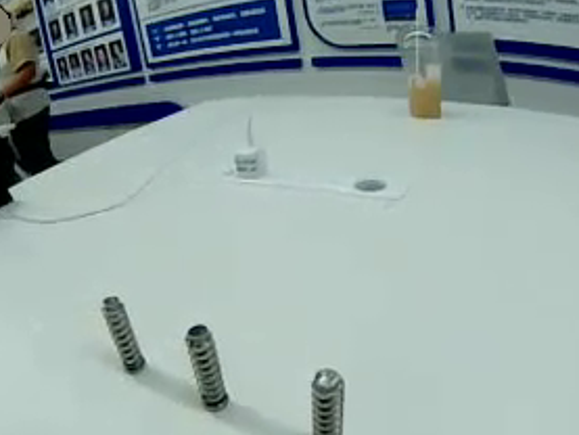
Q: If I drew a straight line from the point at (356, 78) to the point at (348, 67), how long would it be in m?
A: Around 0.07 m, point to point.
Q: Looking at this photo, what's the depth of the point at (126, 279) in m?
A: It's about 0.40 m away.
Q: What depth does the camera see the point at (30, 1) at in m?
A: The camera is 3.09 m from the point at (30, 1).
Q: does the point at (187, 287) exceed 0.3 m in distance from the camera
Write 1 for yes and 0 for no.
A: 1
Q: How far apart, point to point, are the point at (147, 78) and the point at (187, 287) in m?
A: Just about 2.93 m.
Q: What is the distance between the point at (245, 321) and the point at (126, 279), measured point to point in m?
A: About 0.15 m apart.
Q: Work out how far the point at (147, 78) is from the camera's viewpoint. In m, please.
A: The point at (147, 78) sits about 2.94 m away.
